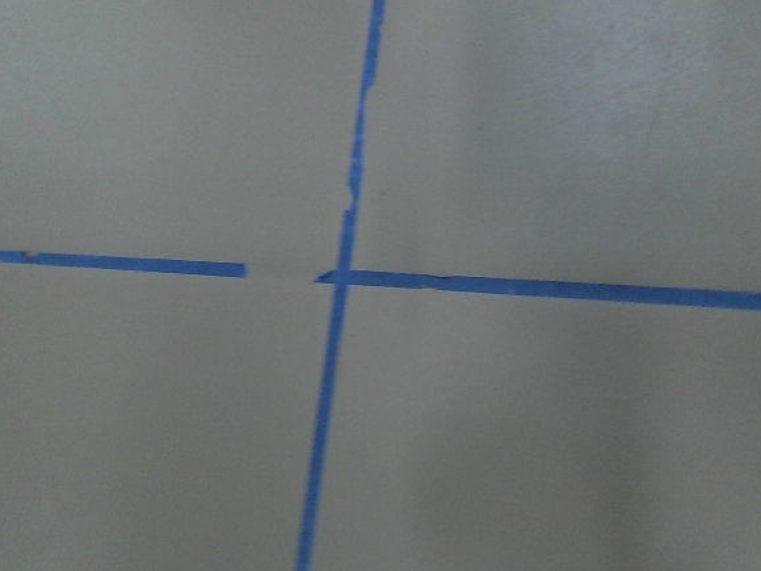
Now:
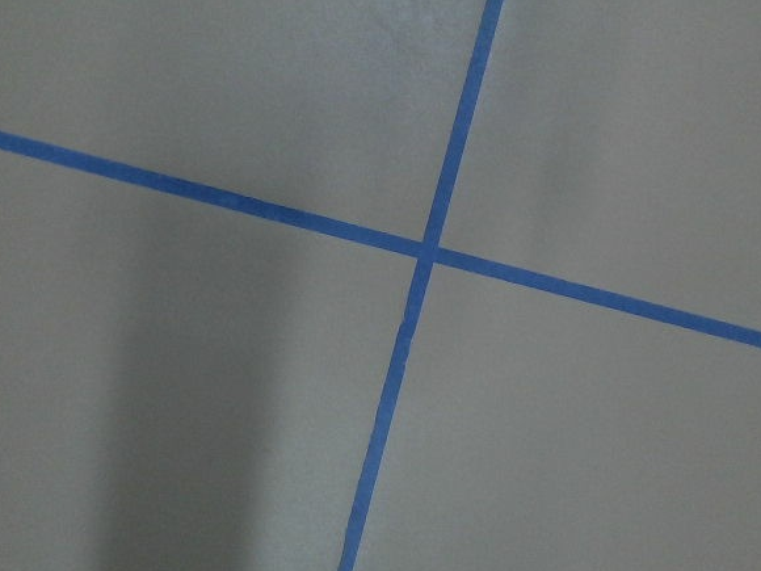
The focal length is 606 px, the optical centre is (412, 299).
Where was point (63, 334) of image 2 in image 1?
[653, 470]
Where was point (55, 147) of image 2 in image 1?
[612, 286]
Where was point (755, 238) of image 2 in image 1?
out of view
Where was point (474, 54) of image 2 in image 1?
out of view
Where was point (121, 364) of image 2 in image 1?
[721, 497]
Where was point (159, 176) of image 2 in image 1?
[722, 295]
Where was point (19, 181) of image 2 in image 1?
[582, 325]
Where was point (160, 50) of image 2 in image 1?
[696, 173]
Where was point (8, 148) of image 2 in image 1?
[567, 296]
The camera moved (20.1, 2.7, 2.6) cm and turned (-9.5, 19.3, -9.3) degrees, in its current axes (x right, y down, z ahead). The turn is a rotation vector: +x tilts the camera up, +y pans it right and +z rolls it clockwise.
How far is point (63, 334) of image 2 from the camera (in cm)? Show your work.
Same point in image 1: (653, 470)
Lens distortion: small
With the camera's turn undone = (653, 470) rotated by (9.5, -19.3, 9.3) degrees = (414, 375)
Parallax in x = 414 − 63 = 351 px
Pixels from centre = 414 − 412 = 2 px
Depth = (focal length × move right − pixels from centre × move ahead) ÷ parallax = (606 × 20.1 − 2 × 2.6) ÷ 351 = (12180.6 − 5.2) ÷ 351 = 12175.4 ÷ 351 = 34.7 cm
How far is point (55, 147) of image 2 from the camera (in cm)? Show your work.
Same point in image 1: (612, 286)
Lens distortion: small
With the camera's turn undone = (612, 286) rotated by (9.5, -19.3, 9.3) degrees = (410, 202)
Parallax in x = 410 − 55 = 355 px
Pixels from centre = 410 − 412 = -2 px
Depth = (focal length × move right − pixels from centre × move ahead) ÷ parallax = (606 × 20.1 − (-2) × 2.6) ÷ 355 = (12180.6 − (-5.2)) ÷ 355 = 12185.8 ÷ 355 = 34.3 cm
